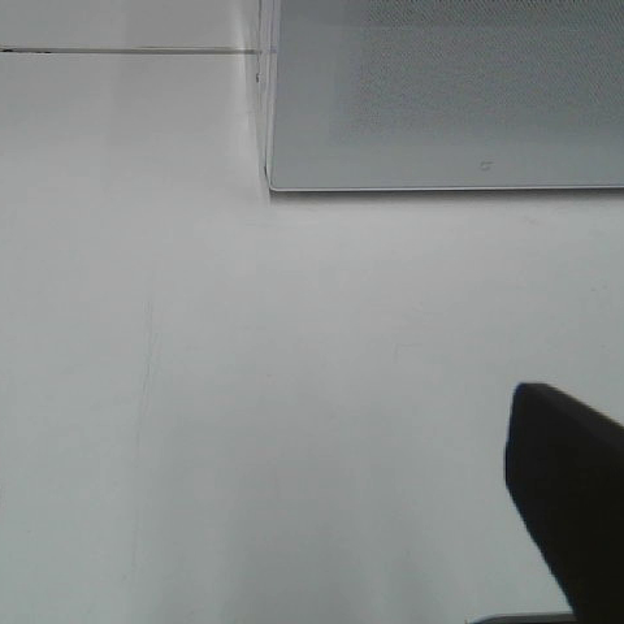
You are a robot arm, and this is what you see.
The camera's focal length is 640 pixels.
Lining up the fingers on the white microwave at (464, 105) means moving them 0.158 metres to the right and 0.027 metres up.
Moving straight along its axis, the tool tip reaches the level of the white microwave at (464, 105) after 0.379 metres.
